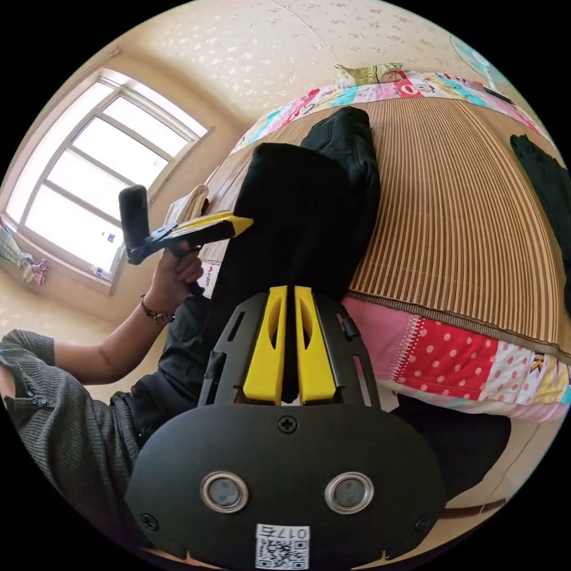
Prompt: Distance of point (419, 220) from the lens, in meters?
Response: Around 0.196 m

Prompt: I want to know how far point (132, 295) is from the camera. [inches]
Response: Around 52.6 in

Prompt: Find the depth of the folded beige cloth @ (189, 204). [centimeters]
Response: Around 76.9 cm

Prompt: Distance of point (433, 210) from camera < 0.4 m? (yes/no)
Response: Yes

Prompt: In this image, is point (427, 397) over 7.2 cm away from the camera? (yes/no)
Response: Yes

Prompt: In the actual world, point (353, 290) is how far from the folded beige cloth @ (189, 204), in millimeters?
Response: Around 913 mm

